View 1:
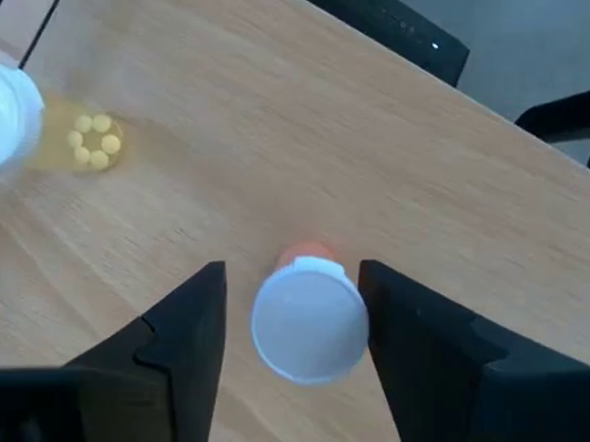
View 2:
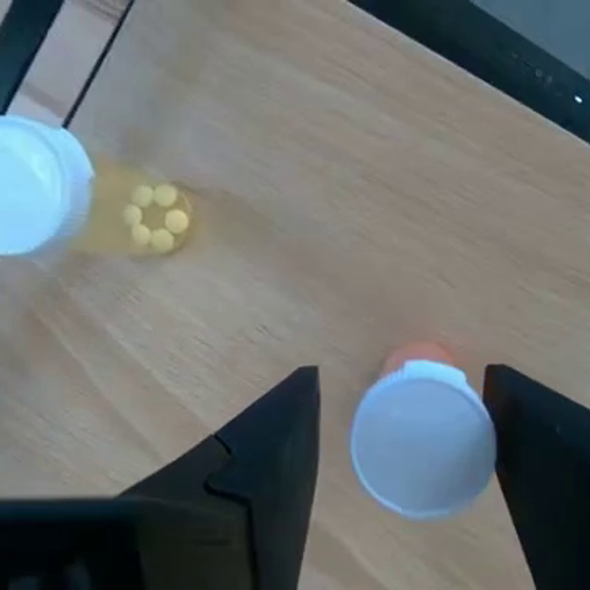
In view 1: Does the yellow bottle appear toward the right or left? left
